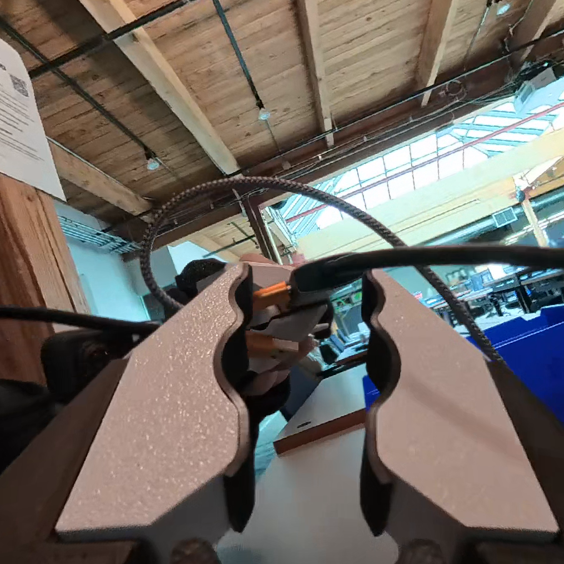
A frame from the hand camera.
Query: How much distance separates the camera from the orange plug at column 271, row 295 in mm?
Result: It's about 167 mm away.
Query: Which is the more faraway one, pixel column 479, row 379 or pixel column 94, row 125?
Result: Pixel column 94, row 125 is the farther one.
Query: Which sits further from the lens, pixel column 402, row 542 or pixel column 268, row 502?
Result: Pixel column 268, row 502 lies farther out.
